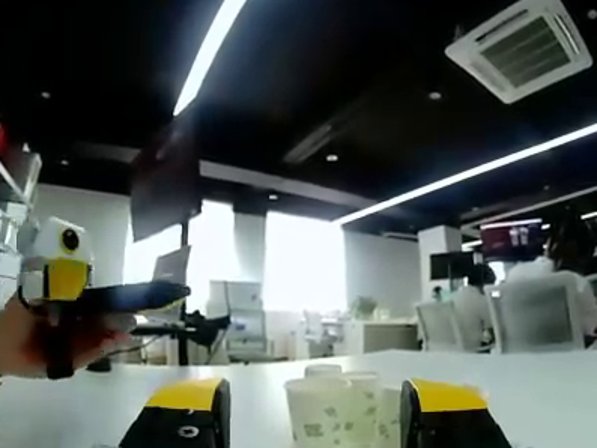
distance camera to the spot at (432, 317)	1.9 meters
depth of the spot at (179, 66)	2.5 meters
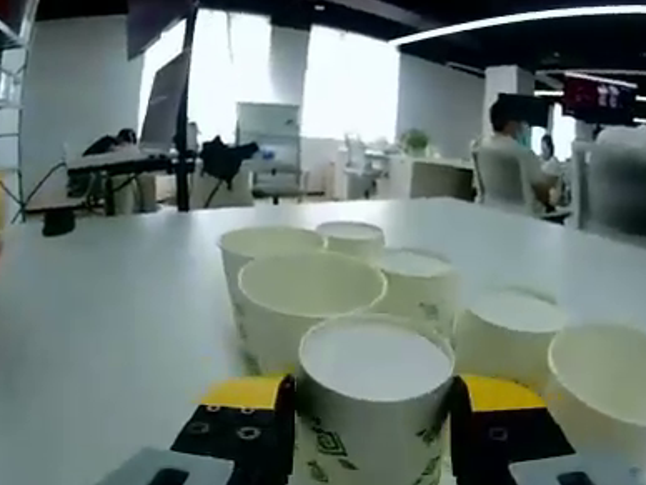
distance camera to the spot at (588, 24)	2.8 meters
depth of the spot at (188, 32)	0.8 meters
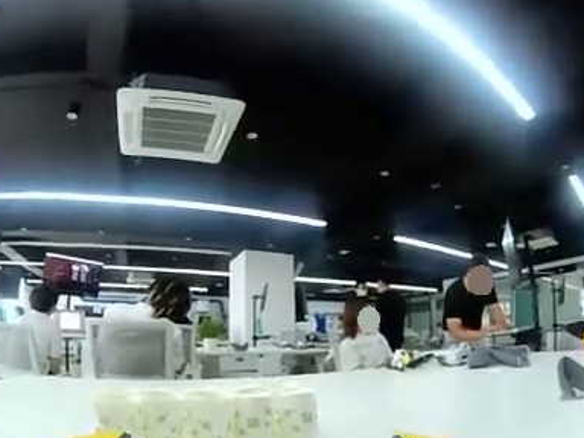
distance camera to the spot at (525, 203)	3.8 meters
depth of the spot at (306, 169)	3.6 meters
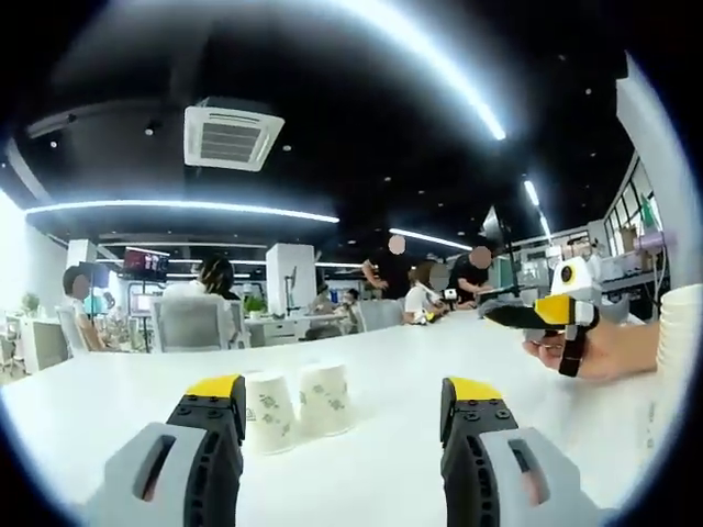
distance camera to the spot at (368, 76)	1.4 meters
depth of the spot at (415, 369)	0.4 meters
